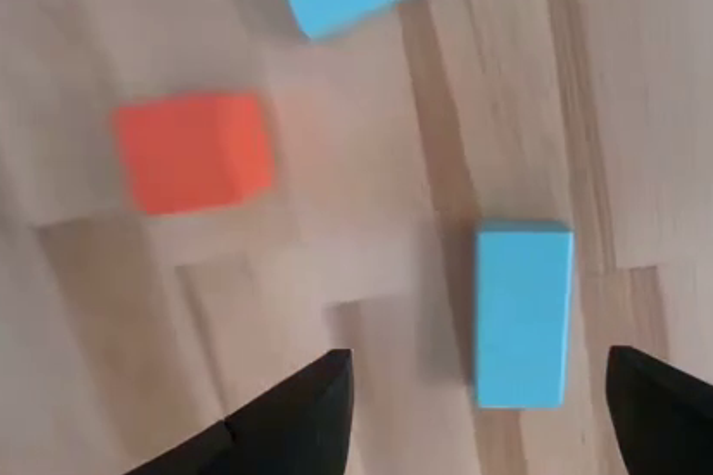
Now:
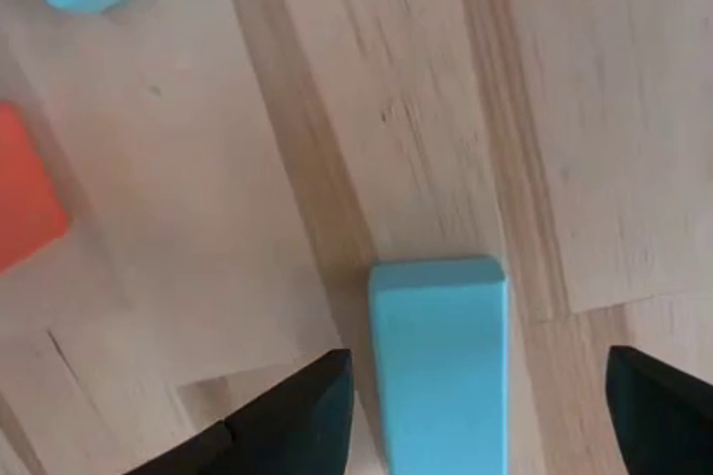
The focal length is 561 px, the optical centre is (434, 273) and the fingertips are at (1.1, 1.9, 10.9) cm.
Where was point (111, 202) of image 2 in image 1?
[302, 166]
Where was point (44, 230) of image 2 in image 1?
[254, 183]
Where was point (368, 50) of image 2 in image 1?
[486, 68]
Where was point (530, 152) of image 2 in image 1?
[593, 145]
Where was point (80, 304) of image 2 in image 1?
[269, 237]
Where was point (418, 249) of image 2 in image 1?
[509, 210]
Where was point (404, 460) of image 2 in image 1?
[486, 371]
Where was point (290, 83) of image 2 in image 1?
[433, 89]
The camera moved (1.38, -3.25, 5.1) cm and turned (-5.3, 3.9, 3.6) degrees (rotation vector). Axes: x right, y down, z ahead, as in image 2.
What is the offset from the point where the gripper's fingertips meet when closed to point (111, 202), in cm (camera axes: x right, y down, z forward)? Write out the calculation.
Same point in image 1: (302, 166)
Lens distortion: small
With the camera's turn undone = (302, 166) rotated by (5.3, -3.9, -3.6) degrees = (249, 119)
Disparity in x = 249 - 111 = 138 px
Pixels from centre = 249 - 434 = -185 px
Depth = (focal length × move right - pixels from centre × move ahead) / disparity = (561 × 1.38 - (-185) × 5.1) / 138 = (774.18 - (-943.5)) / 138 = 1717.68 / 138 = 12.4 cm
Right of the camera = (x - centre x) × depth / focal length = (111 - 434) × 12.4 / 561 = -7.1 cm
Down from the camera = (y - centre y) × depth / focal length = (202 - 273) × 12.4 / 561 = -1.6 cm
Offset = (right, down, depth) - fingertips = (-7.1, -1.6, 12.4) - (1.1, 1.9, 10.9) = (-8.2, -3.5, 1.5) cm
Between the fingers? no
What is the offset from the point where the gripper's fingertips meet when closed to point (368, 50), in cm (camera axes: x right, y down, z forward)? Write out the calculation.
Same point in image 1: (486, 68)
Lens distortion: small
With the camera's turn undone = (486, 68) rotated by (5.3, -3.9, -3.6) degrees = (434, 6)
Disparity in x = 434 - 368 = 66 px
Pixels from centre = 434 - 434 = 0 px
Depth = (focal length × move right - pixels from centre × move ahead) / disparity = (561 × 1.38 - 0 × 5.1) / 66 = (774.18 - 0) / 66 = 774.18 / 66 = 11.7 cm
Right of the camera = (x - centre x) × depth / focal length = (368 - 434) × 11.7 / 561 = -1.4 cm
Down from the camera = (y - centre y) × depth / focal length = (50 - 273) × 11.7 / 561 = -4.7 cm
Offset = (right, down, depth) - fingertips = (-1.4, -4.7, 11.7) - (1.1, 1.9, 10.9) = (-2.5, -6.6, 0.8) cm
Between the fingers? no
